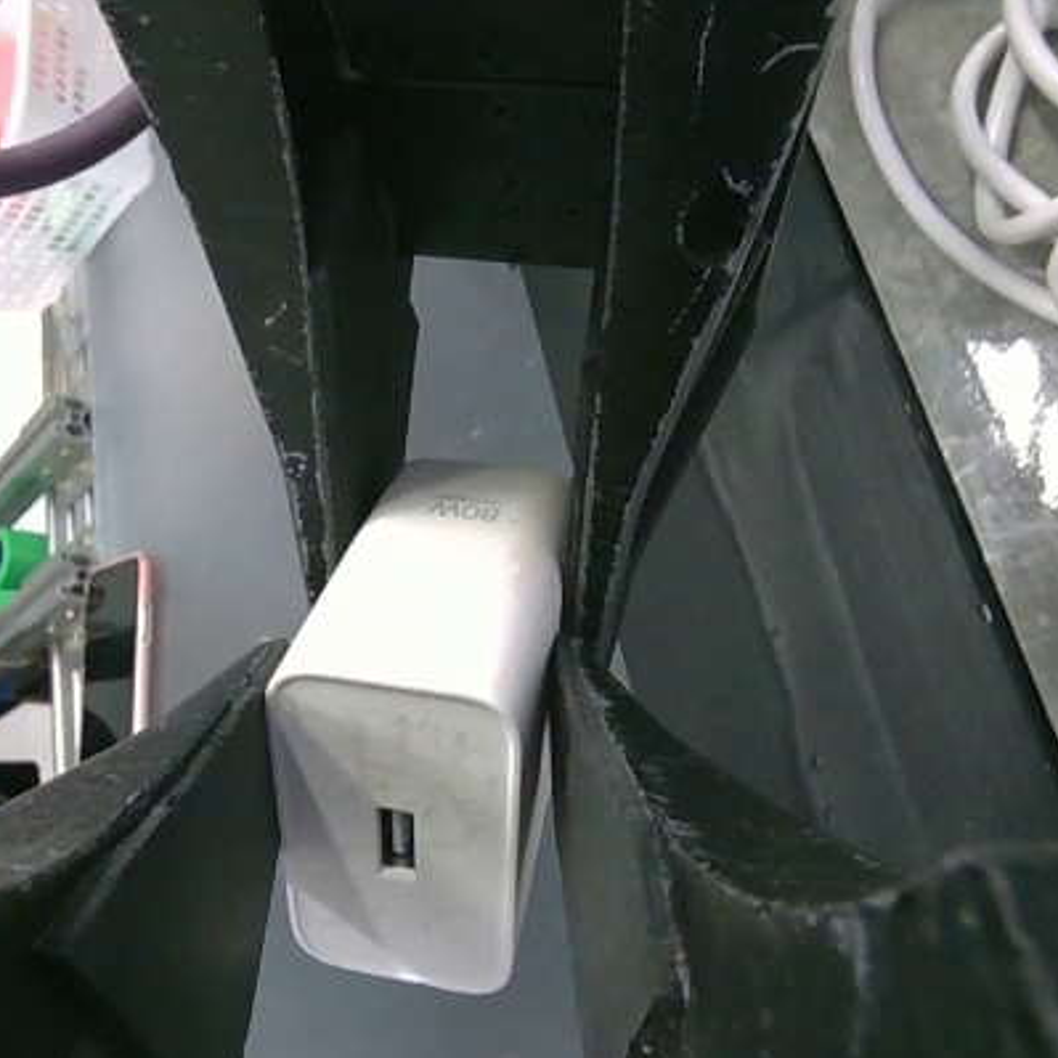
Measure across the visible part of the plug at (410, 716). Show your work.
Physical size ~ 7.4 cm
Edges: (395, 978), (425, 462)
Apparent size = sqrt((425 - 395)**2 + (978 - 462)**2) = 517 px
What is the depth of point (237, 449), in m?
0.577
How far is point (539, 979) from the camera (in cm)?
36.5
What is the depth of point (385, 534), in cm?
14.7
